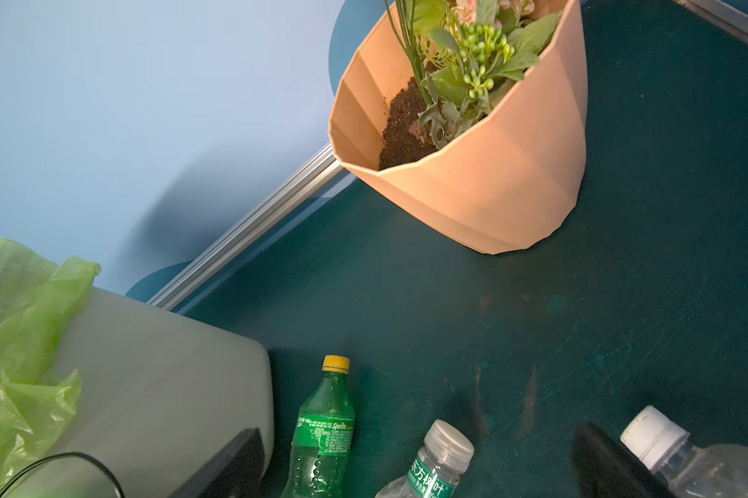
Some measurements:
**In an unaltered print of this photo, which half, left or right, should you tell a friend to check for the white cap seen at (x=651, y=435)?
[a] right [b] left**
[a] right

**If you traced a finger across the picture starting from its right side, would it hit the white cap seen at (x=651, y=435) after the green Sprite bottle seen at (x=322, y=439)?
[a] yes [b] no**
[b] no

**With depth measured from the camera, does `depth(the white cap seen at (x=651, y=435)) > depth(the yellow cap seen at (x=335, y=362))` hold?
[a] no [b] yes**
[a] no

